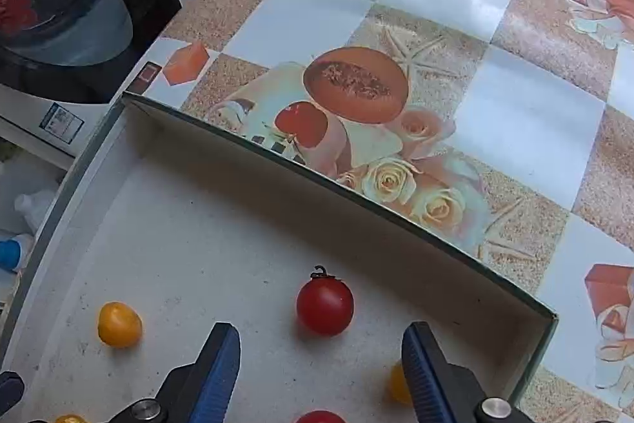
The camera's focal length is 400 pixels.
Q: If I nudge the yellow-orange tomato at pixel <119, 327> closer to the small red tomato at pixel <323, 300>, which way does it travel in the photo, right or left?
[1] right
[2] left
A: 1
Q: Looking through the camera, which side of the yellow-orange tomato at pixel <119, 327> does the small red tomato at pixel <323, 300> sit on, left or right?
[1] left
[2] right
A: 2
